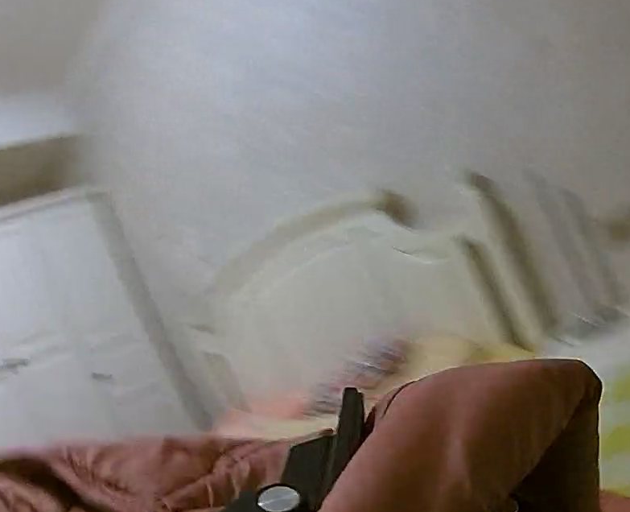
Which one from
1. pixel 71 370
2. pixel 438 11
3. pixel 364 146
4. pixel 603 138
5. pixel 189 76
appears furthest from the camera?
pixel 71 370

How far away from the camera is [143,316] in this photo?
2655 millimetres

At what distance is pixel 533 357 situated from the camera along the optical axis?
1.303 m

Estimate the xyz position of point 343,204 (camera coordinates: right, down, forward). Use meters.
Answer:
(0.091, -0.171, 1.634)

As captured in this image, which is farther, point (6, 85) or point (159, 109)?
point (6, 85)

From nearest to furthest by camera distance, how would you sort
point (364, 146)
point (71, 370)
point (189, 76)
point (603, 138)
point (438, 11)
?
1. point (603, 138)
2. point (438, 11)
3. point (364, 146)
4. point (189, 76)
5. point (71, 370)

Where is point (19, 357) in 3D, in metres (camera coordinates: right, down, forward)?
(-1.508, 0.475, 2.154)

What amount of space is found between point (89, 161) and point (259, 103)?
1386 millimetres

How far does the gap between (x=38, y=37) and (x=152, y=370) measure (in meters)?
2.023

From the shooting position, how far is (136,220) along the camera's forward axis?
8.171ft

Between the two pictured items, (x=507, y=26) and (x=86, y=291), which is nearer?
(x=507, y=26)

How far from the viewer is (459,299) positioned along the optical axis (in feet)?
4.862

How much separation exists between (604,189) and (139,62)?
2.069 meters

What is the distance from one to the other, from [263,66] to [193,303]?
1.175 meters

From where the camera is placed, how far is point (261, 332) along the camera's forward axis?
2.050 meters

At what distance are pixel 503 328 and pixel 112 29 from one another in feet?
7.654

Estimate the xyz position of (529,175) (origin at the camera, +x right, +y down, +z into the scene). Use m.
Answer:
(0.601, -0.234, 1.303)

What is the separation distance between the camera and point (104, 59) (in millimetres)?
2362

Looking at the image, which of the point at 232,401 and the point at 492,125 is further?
the point at 232,401

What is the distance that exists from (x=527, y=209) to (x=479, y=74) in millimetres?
419

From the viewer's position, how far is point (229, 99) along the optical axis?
6.231 feet

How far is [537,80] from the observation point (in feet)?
4.001

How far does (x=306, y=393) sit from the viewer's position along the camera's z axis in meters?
1.990
